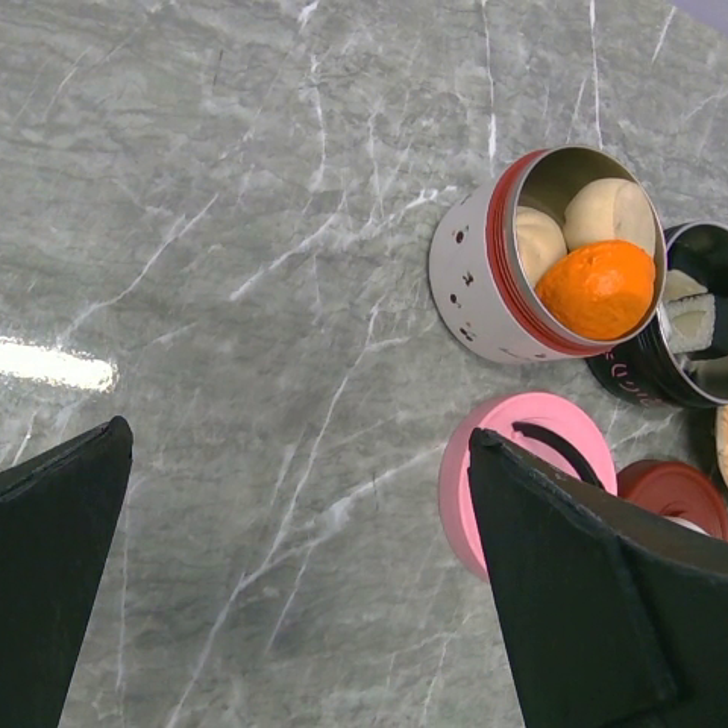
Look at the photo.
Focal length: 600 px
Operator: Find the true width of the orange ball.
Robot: 2.1in
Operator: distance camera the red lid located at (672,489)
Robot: 15.9in
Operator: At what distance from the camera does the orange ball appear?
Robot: 11.6in
